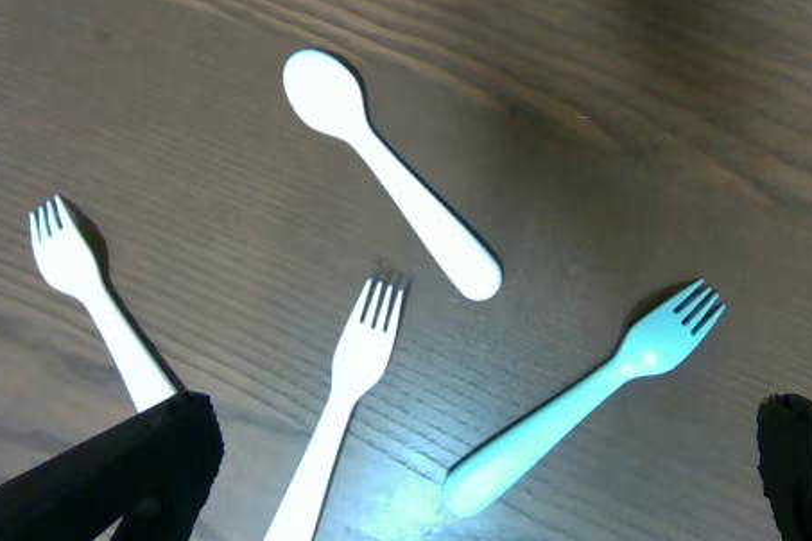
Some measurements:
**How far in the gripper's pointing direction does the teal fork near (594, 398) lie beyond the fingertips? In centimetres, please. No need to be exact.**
Around 14cm to go.

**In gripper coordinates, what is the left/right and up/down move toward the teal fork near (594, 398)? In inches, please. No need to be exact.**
In the gripper's own frame, pointing the fingers straight at the teal fork near (594, 398) calls for a shift of 2in to the right and 5in down.

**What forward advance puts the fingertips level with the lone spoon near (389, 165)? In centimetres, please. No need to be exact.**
About 20cm.

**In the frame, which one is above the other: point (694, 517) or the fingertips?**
In the frame, the fingertips are above point (694, 517).

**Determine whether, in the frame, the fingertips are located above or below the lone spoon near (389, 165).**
In the frame, the fingertips are below the lone spoon near (389, 165).

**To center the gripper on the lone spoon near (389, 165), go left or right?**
Left.

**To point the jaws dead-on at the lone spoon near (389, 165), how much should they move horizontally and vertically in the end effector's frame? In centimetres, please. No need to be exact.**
The gripper should go 5cm to the left and 3cm down.

